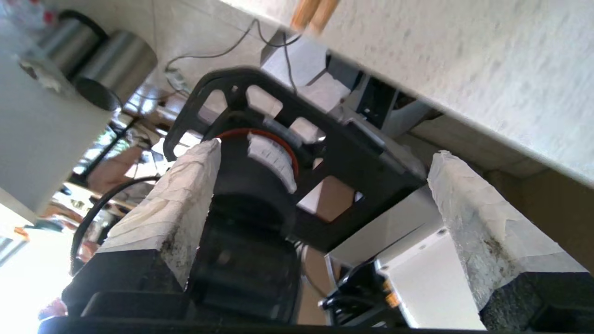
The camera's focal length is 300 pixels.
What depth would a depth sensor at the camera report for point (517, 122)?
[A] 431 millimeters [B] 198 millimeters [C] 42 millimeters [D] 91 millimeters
[B]
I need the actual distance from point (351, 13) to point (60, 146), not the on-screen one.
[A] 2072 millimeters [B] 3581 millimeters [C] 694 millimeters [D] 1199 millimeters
[D]
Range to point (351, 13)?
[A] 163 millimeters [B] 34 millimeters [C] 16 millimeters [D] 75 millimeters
[A]
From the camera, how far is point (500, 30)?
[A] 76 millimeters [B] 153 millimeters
[B]
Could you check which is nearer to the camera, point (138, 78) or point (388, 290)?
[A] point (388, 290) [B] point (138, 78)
[A]
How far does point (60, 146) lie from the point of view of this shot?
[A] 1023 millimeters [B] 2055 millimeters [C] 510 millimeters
[A]
